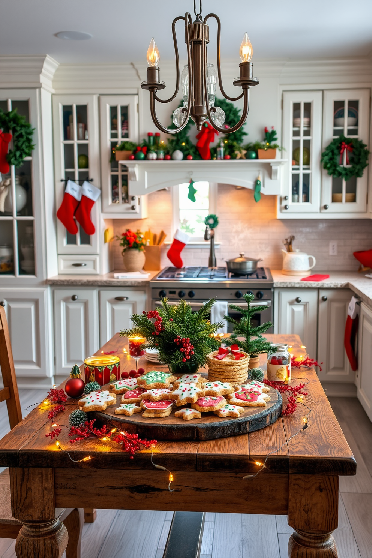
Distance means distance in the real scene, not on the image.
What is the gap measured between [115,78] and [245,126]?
114 centimetres

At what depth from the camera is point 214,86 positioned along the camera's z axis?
1.76 metres

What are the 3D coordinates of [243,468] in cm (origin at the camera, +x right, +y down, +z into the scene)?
(15, 49, 130)

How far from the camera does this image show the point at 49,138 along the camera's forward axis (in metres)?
4.14

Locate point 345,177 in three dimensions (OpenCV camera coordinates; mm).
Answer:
(1286, -819, 4023)

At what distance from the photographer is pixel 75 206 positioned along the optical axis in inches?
164

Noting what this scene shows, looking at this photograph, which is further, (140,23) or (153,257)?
(153,257)

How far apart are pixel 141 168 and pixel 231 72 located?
107cm

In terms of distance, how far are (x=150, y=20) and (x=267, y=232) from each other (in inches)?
80.7

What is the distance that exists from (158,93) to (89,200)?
1.05 meters

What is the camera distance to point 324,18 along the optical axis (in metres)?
3.12

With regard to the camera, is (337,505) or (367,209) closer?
(337,505)

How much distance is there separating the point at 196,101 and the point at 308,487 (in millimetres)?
1227

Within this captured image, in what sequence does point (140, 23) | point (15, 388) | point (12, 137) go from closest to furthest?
point (15, 388) → point (140, 23) → point (12, 137)

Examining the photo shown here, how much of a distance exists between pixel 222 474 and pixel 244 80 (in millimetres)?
1147

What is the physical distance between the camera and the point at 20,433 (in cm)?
147

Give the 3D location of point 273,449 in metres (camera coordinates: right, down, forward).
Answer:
(0.23, 0.45, 1.33)

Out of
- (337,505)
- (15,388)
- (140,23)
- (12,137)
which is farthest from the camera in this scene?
(12,137)

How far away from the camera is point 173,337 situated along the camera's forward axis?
1730 mm

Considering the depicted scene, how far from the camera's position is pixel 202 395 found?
1.51m

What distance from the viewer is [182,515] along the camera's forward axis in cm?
211

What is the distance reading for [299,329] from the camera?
394 centimetres

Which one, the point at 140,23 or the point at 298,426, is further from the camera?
the point at 140,23
